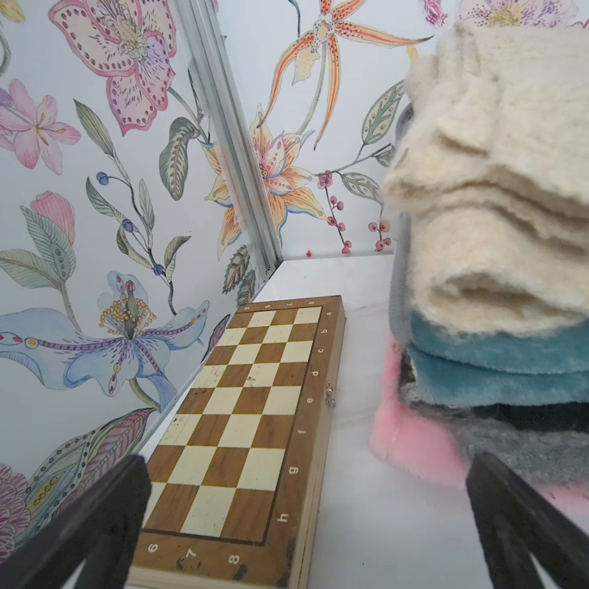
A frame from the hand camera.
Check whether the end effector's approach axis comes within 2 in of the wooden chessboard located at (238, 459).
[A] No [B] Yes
A

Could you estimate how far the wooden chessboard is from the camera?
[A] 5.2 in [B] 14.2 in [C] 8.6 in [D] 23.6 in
C

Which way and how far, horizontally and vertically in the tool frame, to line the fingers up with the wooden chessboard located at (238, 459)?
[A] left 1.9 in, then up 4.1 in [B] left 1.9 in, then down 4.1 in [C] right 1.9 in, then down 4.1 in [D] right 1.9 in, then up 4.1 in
B

